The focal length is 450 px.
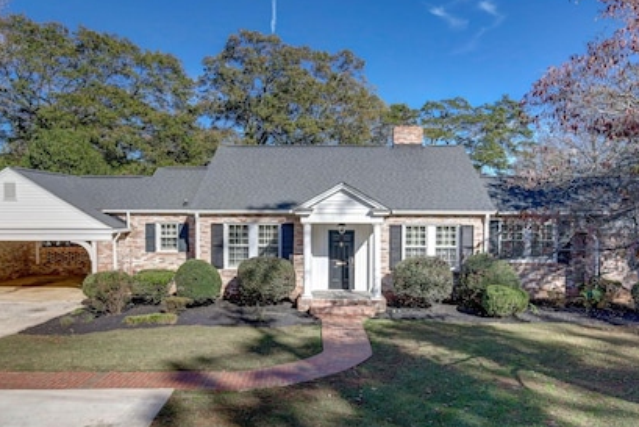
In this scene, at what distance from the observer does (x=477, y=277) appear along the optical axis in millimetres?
13223

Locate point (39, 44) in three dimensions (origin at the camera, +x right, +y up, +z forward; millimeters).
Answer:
(-17840, 10842, 30270)

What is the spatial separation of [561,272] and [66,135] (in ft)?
78.5

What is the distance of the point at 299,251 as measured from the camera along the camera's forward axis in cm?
1531

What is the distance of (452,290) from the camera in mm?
14025

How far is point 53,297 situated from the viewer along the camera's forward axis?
16343 millimetres

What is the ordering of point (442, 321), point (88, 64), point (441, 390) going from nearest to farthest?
1. point (441, 390)
2. point (442, 321)
3. point (88, 64)

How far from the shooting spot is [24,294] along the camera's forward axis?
670 inches

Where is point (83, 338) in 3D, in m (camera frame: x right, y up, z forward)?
(-5.39, -2.88, 10.82)

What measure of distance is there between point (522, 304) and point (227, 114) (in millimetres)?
26820

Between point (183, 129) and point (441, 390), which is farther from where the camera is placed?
point (183, 129)

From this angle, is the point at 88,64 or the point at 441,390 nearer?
the point at 441,390

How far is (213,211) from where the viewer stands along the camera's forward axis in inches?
612

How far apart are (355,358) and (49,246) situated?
19132 mm

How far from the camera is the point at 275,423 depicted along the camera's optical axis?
610 centimetres

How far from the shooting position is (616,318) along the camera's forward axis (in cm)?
1253

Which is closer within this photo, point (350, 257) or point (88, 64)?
point (350, 257)

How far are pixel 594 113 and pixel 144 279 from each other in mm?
12759

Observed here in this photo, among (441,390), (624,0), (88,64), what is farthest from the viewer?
(88,64)

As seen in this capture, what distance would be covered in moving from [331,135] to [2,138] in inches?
870

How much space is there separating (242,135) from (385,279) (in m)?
22.3

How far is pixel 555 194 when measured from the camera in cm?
1480

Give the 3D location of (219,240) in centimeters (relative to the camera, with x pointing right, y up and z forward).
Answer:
(-334, -90, 1565)
